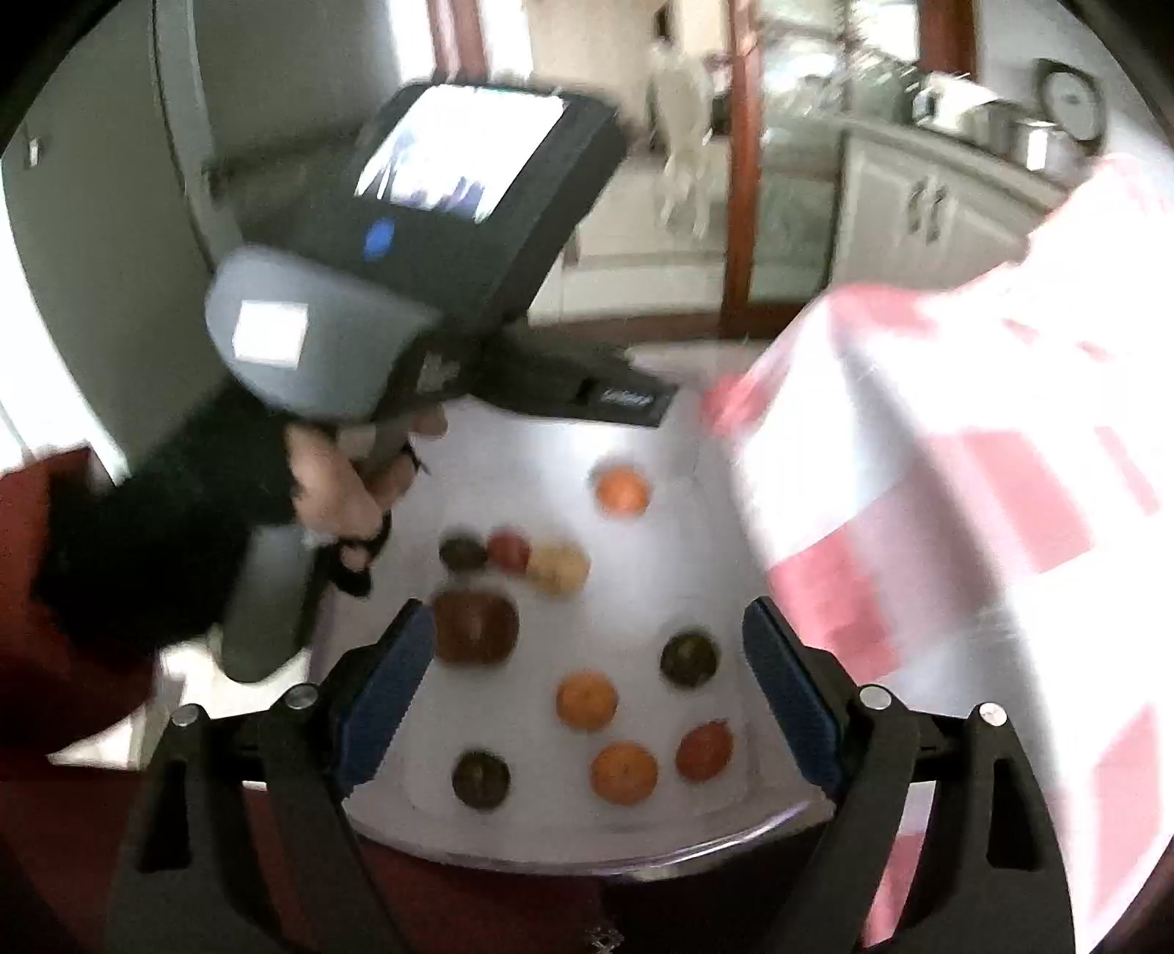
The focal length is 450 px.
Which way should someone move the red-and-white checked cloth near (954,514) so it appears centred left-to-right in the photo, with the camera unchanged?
left

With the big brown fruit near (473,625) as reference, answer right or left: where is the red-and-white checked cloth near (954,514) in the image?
right

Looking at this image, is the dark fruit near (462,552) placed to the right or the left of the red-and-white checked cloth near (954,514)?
left

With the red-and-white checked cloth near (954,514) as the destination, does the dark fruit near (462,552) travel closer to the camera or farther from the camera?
closer

